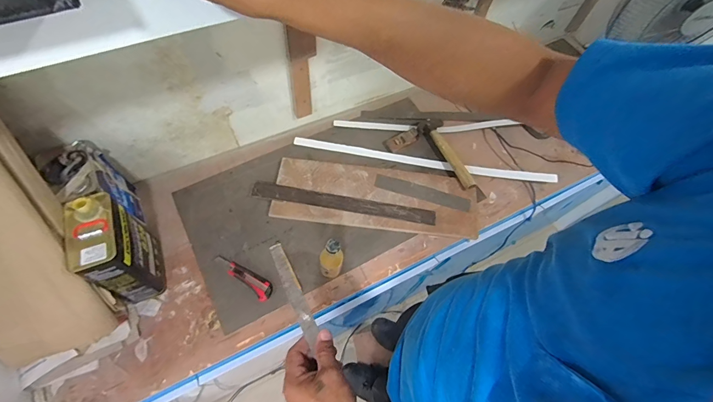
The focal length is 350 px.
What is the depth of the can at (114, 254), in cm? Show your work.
Endpoints: (109, 194), (109, 291)
Real span ~ 22.4 cm
Span in pixels = 291 - 194 = 97 px
Distance = focal length * real span / span in pixels = 350 * 22.4 / 97 = 80.8 cm
